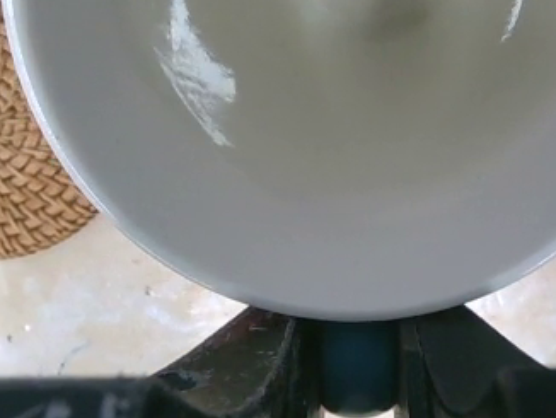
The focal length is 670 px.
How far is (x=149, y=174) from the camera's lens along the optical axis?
3.75 inches

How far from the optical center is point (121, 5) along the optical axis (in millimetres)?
98

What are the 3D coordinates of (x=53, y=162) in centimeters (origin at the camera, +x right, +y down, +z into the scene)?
(-7.6, -1.6, 24.3)

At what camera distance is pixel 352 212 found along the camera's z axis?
10.1 centimetres

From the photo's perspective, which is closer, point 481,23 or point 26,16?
point 26,16

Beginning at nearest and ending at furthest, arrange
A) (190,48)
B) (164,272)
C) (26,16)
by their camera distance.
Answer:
(26,16)
(190,48)
(164,272)

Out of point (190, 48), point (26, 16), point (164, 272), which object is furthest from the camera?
point (164, 272)

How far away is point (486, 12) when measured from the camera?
4.47 inches

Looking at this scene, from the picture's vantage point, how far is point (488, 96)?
106mm

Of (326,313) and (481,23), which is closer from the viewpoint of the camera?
(326,313)

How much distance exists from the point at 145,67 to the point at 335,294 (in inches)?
1.72

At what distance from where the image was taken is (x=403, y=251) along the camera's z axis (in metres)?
0.10

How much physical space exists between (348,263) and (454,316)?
17mm

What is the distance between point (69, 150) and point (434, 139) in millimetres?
55

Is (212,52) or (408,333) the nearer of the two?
(408,333)

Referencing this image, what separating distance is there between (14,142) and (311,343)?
18.5 cm

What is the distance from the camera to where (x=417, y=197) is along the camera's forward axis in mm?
101

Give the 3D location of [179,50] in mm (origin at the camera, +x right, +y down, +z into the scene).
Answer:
(-15, -25, 108)

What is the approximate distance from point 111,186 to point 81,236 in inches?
6.71

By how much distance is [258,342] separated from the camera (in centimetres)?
8.7

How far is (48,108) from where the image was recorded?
3.42 inches

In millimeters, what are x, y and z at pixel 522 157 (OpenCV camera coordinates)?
(36, -7, 95)

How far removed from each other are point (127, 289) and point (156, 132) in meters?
0.17
